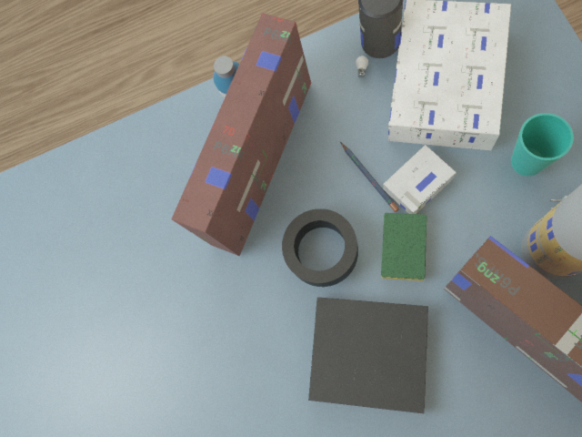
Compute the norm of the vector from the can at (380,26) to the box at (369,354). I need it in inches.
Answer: 19.2 inches
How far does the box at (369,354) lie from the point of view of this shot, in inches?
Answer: 31.0 inches
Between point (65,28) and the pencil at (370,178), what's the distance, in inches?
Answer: 54.4 inches
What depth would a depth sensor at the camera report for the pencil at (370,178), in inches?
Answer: 34.3 inches
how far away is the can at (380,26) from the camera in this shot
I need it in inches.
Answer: 32.8 inches
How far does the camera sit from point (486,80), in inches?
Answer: 32.3 inches
